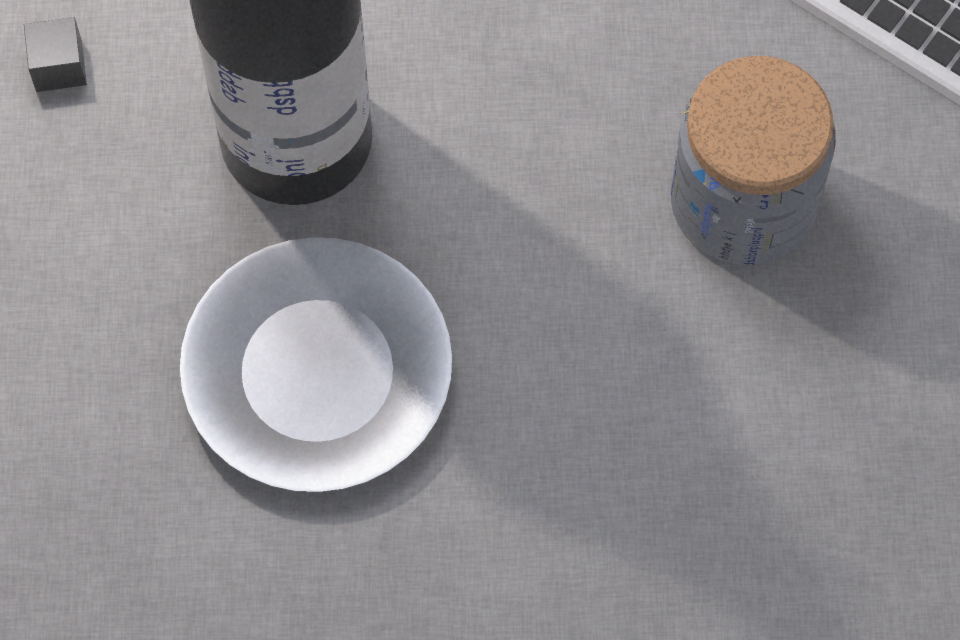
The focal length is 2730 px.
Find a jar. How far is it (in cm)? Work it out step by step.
Location: (752, 160)
Opposite edges: (677, 147), (828, 172)
Size in pixels = √((828 − 677)² + (172 − 147)²) = 153 px
Physical size ≈ 8.2 cm
Depth = focal length × physical size / size in pixels = 2730 × 8.2 / 153 = 146.3 cm
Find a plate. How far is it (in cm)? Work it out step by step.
Location: (316, 364)
Opposite edges: (195, 424), (436, 304)
Size in pixels = √((436 − 195)² + (424 − 304)²) = 269 px
Physical size ≈ 14.9 cm
Depth = focal length × physical size / size in pixels = 2730 × 14.9 / 269 = 151.2 cm
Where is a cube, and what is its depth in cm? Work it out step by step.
Location: (55, 54)
Opposite edges: (50, 20), (59, 88)
Size in pixels = √((59 − 50)² + (88 − 20)²) = 69 px
Physical size ≈ 4.0 cm
Depth = focal length × physical size / size in pixels = 2730 × 4.0 / 69 = 158.3 cm
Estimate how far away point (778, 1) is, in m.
1.605
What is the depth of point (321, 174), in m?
1.528
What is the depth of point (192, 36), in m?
1.598
